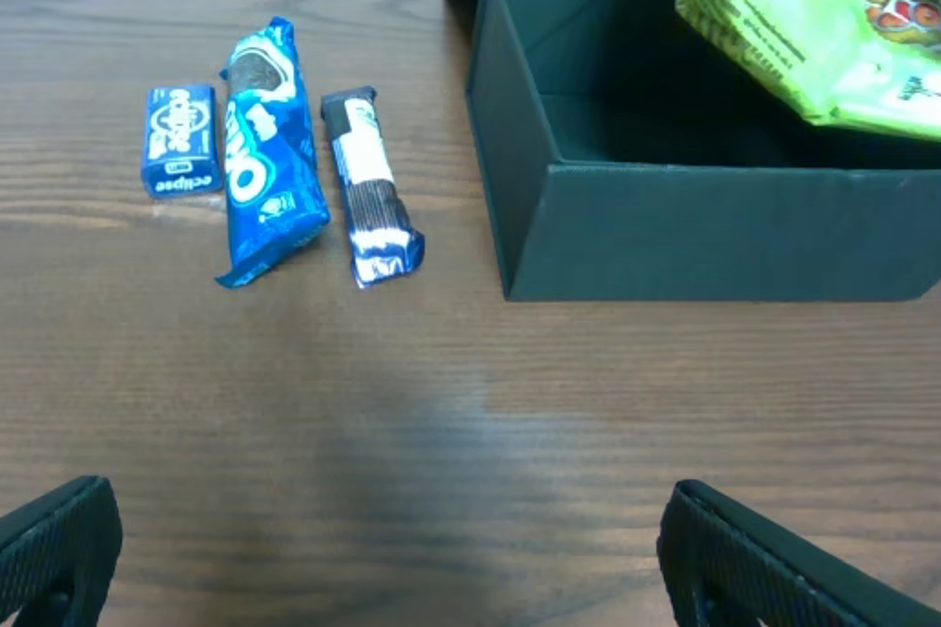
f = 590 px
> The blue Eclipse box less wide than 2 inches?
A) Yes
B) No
A
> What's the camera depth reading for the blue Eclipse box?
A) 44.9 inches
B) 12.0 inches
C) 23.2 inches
B
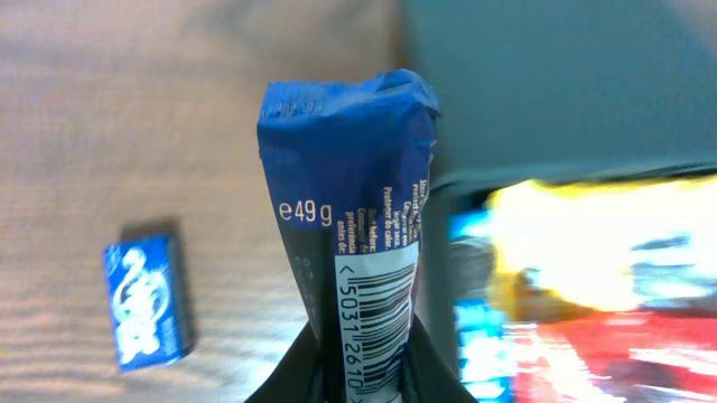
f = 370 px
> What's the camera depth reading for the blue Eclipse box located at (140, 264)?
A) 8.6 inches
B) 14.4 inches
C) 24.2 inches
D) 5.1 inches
A
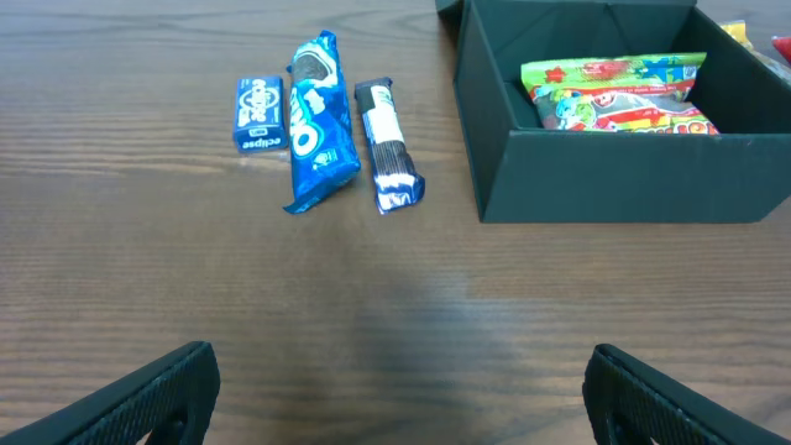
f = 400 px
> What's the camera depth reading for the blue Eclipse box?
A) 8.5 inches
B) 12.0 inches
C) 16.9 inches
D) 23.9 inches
B
